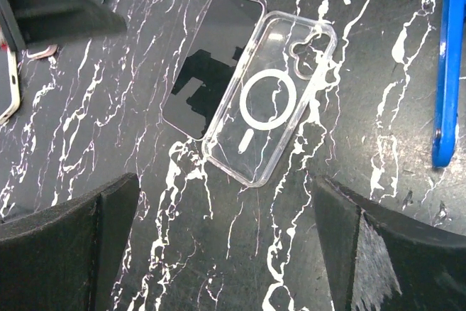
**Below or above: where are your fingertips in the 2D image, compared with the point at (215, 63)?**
In the 2D image, the fingertips are below the point at (215, 63).

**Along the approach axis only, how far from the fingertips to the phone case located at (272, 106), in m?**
That'd be 0.121 metres.

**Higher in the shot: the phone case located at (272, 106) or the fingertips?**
In the shot, the phone case located at (272, 106) appears higher than the fingertips.

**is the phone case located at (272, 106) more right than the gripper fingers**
yes

